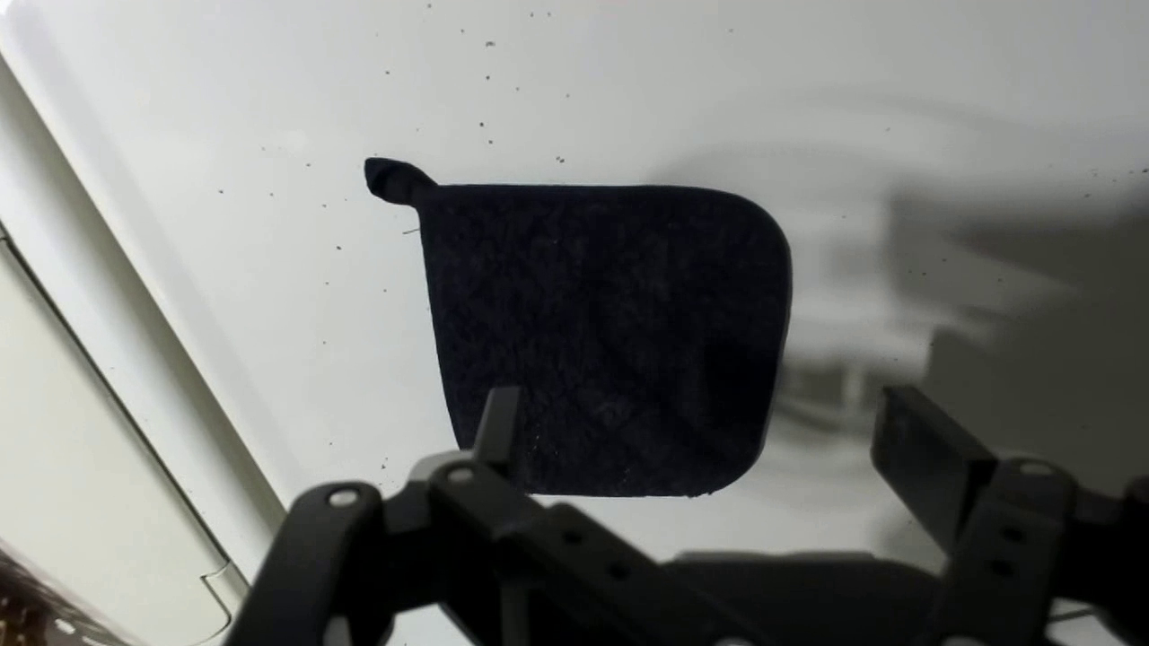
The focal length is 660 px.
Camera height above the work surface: 270 millimetres
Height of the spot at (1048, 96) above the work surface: 0 millimetres
